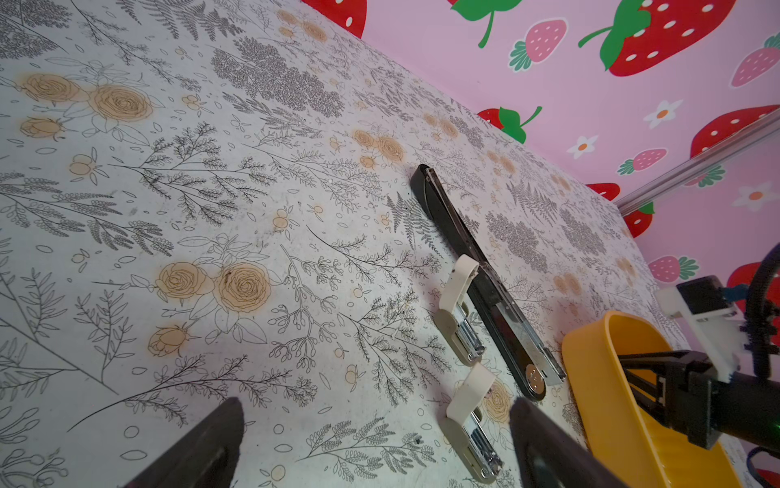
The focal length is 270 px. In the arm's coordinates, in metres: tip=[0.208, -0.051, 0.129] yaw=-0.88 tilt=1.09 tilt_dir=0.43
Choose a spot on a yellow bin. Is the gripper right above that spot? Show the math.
Yellow bin: pixel (651, 456)
Where the gripper would land: (294, 427)
Offset right in the image ≈ 0.316 m
Offset up in the image ≈ -0.021 m
Image right, in the arm's axes = (cos(yaw), sin(yaw)) = (cos(-0.88), sin(-0.88)) = (0.637, -0.771)
Image up, in the arm's axes = (-sin(yaw), cos(yaw)) = (0.771, 0.637)
Move = offset right × image right + offset up × image up = 0.316 × (0.637, -0.771) + (-0.021) × (0.771, 0.637) = (0.185, -0.257) m
New position = tip + move = (0.208, -0.051) + (0.185, -0.257) = (0.393, -0.308) m
Length of the move = √(0.185² + (-0.257)²) = 0.317 m
Lined up (within 0.02 m)? 0.317 ≥ 0.02, so no
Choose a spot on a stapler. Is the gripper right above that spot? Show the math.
Stapler: pixel (461, 424)
Where the gripper would land: (294, 427)
Offset right in the image ≈ 0.128 m
Offset up in the image ≈ 0.002 m
Image right, in the arm's axes = (cos(yaw), sin(yaw)) = (cos(-0.88), sin(-0.88)) = (0.637, -0.771)
Image up, in the arm's axes = (-sin(yaw), cos(yaw)) = (0.771, 0.637)
Move = offset right × image right + offset up × image up = 0.128 × (0.637, -0.771) + 0.002 × (0.771, 0.637) = (0.083, -0.097) m
New position = tip + move = (0.208, -0.051) + (0.083, -0.097) = (0.291, -0.148) m
Length of the move = √(0.083² + (-0.097)²) = 0.128 m
Lined up (within 0.02 m)? 0.128 ≥ 0.02, so no
